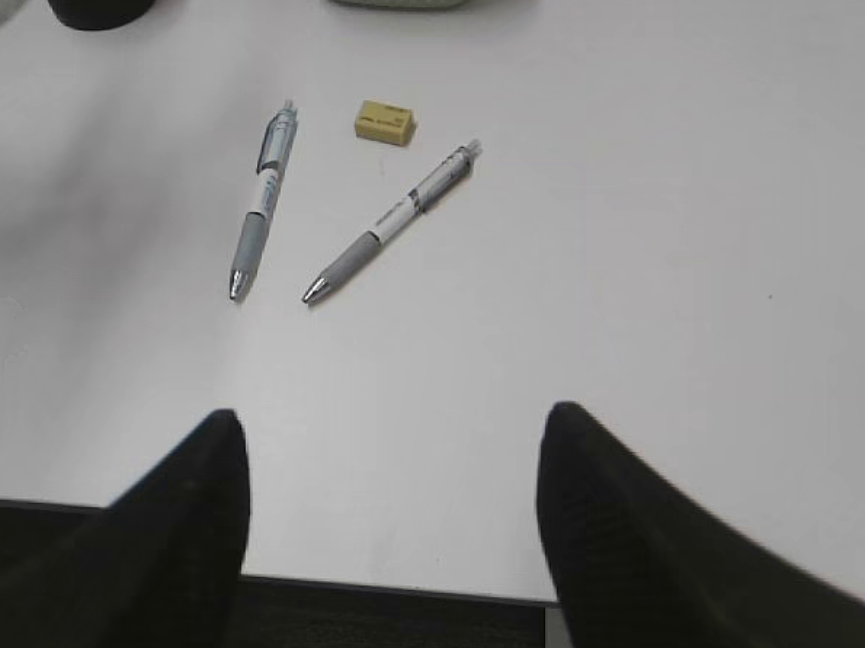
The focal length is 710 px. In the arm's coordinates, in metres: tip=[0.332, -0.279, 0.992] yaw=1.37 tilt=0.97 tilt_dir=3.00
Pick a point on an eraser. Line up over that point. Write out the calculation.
Eraser: pixel (381, 122)
Where the gripper would land: (431, 627)
Error right in the picture ≈ -0.019 m
Error up in the picture ≈ 0.281 m
Picture right, in the arm's axes = (cos(yaw), sin(yaw)) = (cos(1.37), sin(1.37)) = (0.199, 0.980)
Picture up, in the arm's axes = (-sin(yaw), cos(yaw)) = (-0.980, 0.199)
Move = error right × picture right + error up × picture up = -0.019 × (0.199, 0.980) + 0.281 × (-0.980, 0.199) = (-0.279, 0.037) m
New position = tip + move = (0.332, -0.279) + (-0.279, 0.037) = (0.053, -0.242) m
Length of the move = √((-0.279)² + 0.037²) = 0.281 m
Lined up before moving (within 0.02 m)? 0.281 ≥ 0.02, so no
